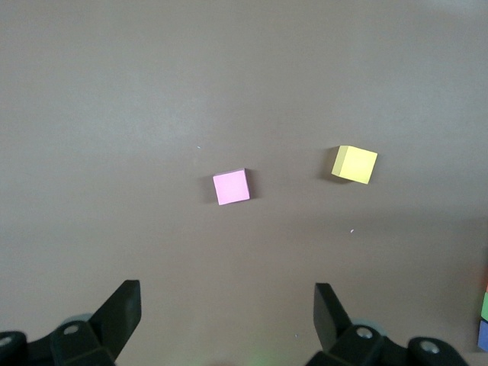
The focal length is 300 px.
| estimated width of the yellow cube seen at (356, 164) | 74 millimeters |
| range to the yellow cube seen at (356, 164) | 577 millimeters |
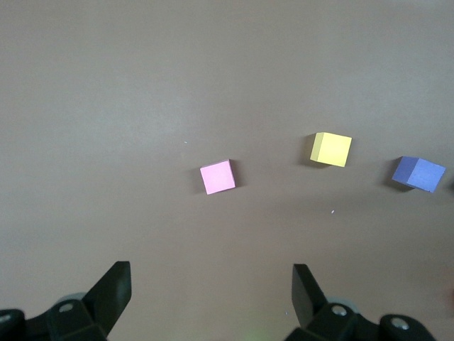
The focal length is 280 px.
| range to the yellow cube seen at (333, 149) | 576 millimeters |
